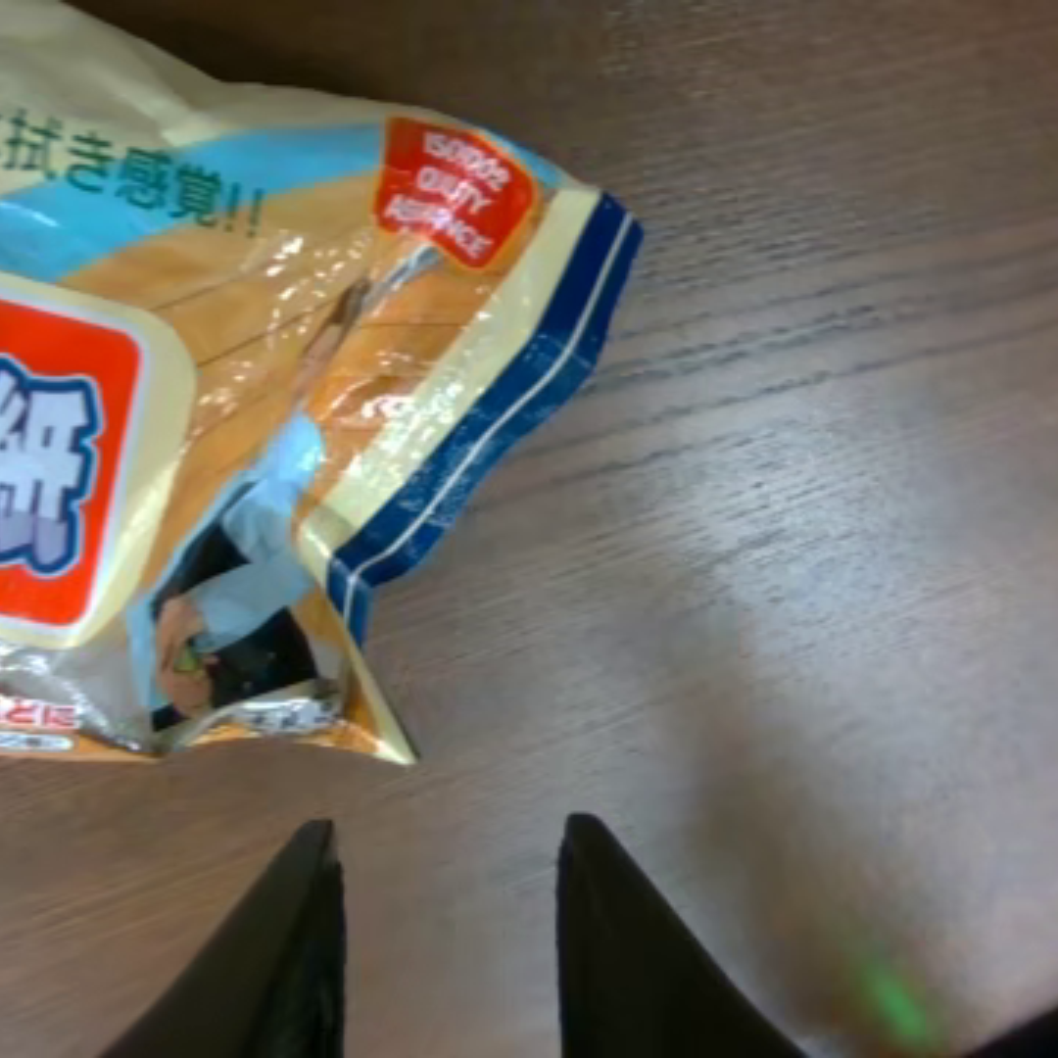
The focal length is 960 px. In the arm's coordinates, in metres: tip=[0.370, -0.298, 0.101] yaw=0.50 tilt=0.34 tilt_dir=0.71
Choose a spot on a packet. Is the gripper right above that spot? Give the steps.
Packet: pixel (48, 342)
Going straight down, the gripper lands at: (320, 601)
Offset right in the picture ≈ -0.034 m
Offset up in the picture ≈ 0.044 m
Picture right, in the arm's axes = (cos(yaw), sin(yaw)) = (cos(0.50), sin(0.50)) = (0.878, 0.479)
Picture up, in the arm's axes = (-sin(yaw), cos(yaw)) = (-0.479, 0.878)
Move = offset right · picture right + offset up · picture up = -0.034 · (0.878, 0.479) + 0.044 · (-0.479, 0.878) = (-0.051, 0.022) m
New position = tip + move = (0.370, -0.298) + (-0.051, 0.022) = (0.319, -0.276) m
Length of the move = √((-0.051)² + 0.022²) = 0.056 m
Lined up (within 0.02 m)? 0.056 ≥ 0.02, so no
